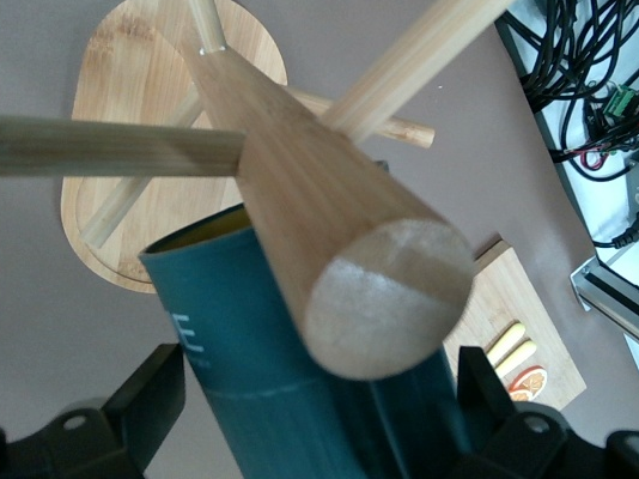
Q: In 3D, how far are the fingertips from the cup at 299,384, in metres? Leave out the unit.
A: 0.066
